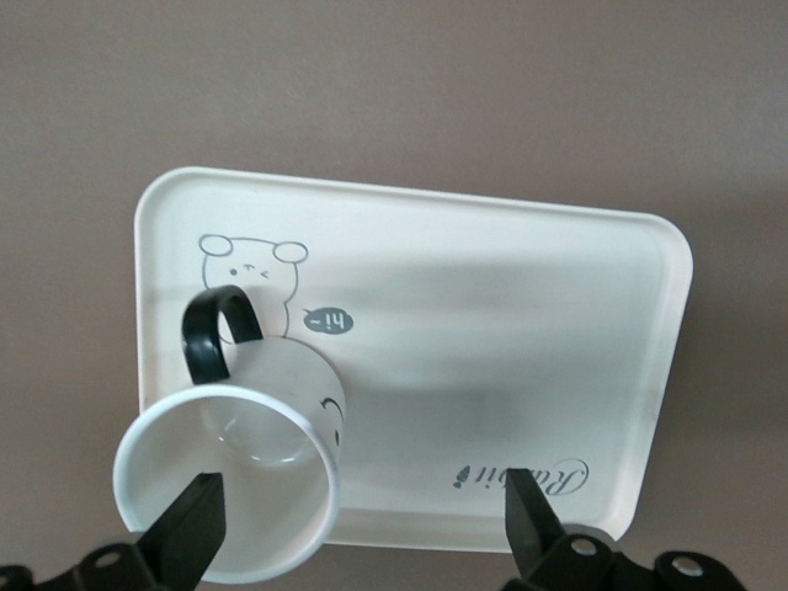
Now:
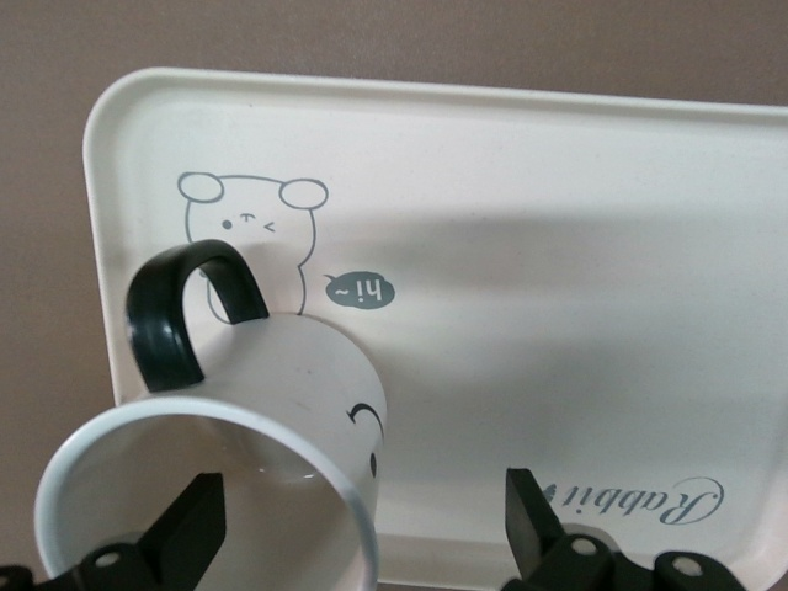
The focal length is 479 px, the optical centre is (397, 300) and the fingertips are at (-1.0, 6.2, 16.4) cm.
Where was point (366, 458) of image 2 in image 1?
[332, 432]
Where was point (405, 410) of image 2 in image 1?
[358, 409]
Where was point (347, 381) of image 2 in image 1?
[320, 382]
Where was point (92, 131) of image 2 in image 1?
[143, 205]
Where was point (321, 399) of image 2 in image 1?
[304, 392]
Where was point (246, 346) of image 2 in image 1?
[250, 357]
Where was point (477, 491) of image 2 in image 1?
[413, 472]
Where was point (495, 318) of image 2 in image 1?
[425, 341]
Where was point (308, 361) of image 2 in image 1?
[293, 368]
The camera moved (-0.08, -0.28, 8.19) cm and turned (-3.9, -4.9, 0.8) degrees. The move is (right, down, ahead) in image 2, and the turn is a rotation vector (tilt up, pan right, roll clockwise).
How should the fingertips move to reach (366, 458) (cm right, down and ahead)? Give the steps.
Same point in image 1: (332, 432)
Lens distortion: small
With the camera's turn undone = (332, 432) rotated by (3.9, 4.9, -0.8) degrees = (376, 397)
Parallax in y = 397 - 458 = -61 px
Pixels from centre = 397 - 300 = 97 px
Depth = (focal length * move down - pixels from centre * move ahead) / parallax = (479 * (-0.28) - 97 * 8.19) / (-61) = (-134.12 - 794.43) / (-61) = -928.55 / (-61) = 15.2 cm
Right of the camera = (x - centre x) * depth / focal length = (366 - 397) * 15.2 / 479 = -1.0 cm
Down from the camera = (y - centre y) * depth / focal length = (458 - 300) * 15.2 / 479 = 5.0 cm
From the fingertips = (right, down, depth) - fingertips = (-1.0, 5.0, 15.2) - (-1.0, 6.2, 16.4) = (0.0, -1.2, -1.2) cm
Between the fingers? maybe
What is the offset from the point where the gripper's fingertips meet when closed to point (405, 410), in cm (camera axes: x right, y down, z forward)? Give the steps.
Same point in image 1: (358, 409)
Lens distortion: small
With the camera's turn undone = (358, 409) rotated by (3.9, 4.9, -0.8) degrees = (401, 375)
Parallax in y = 375 - 410 = -35 px
Pixels from centre = 375 - 300 = 75 px
Depth = (focal length * move down - pixels from centre * move ahead) / parallax = (479 * (-0.28) - 75 * 8.19) / (-35) = (-134.12 - 614.25) / (-35) = -748.37 / (-35) = 21.4 cm
Right of the camera = (x - centre x) * depth / focal length = (405 - 397) * 21.4 / 479 = 0.4 cm
Down from the camera = (y - centre y) * depth / focal length = (410 - 300) * 21.4 / 479 = 4.9 cm
From the fingertips = (right, down, depth) - fingertips = (0.4, 4.9, 21.4) - (-1.0, 6.2, 16.4) = (1.4, -1.3, 5.0) cm
Between the fingers? no
